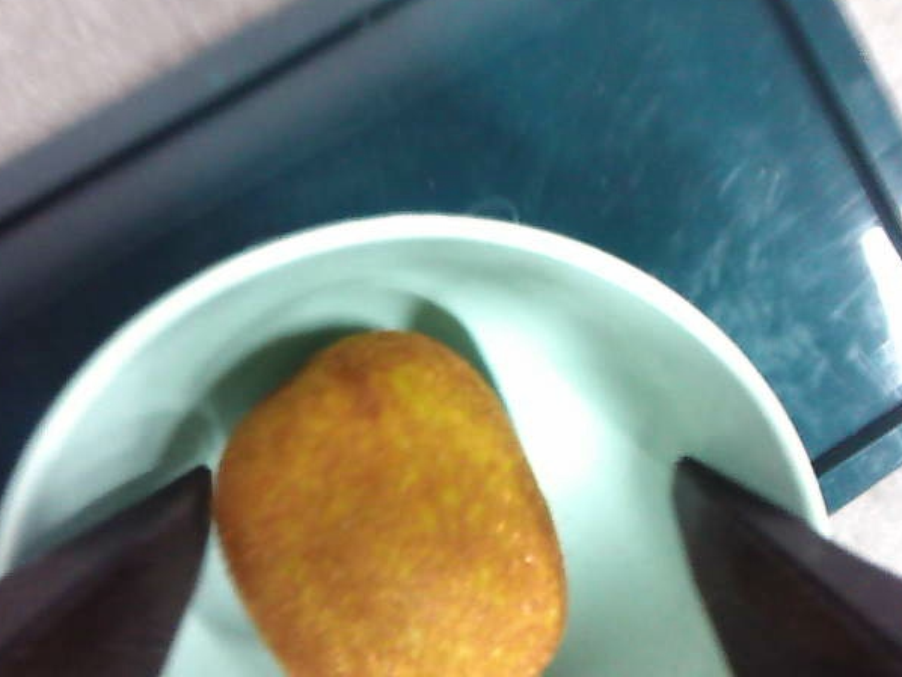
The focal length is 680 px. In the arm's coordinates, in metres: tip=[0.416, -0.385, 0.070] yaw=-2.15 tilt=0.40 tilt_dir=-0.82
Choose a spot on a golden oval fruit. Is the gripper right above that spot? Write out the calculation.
Golden oval fruit: at (392, 504)
Spot straight below the gripper: (453, 481)
Offset right in the picture ≈ -0.011 m
Offset up in the picture ≈ -0.001 m
Picture right, in the arm's axes = (cos(yaw), sin(yaw)) = (cos(-2.15), sin(-2.15)) = (-0.547, -0.837)
Picture up, in the arm's axes = (-sin(yaw), cos(yaw)) = (0.837, -0.547)
Move = offset right * picture right + offset up * picture up = -0.011 * (-0.547, -0.837) + (-0.001) * (0.837, -0.547) = (0.005, 0.010) m
New position = tip + move = (0.416, -0.385) + (0.005, 0.010) = (0.421, -0.375) m
Length of the move = sqrt(0.005^2 + 0.010^2) = 0.011 m
Lined up (within 0.02 m)? 0.011 < 0.02, so yes
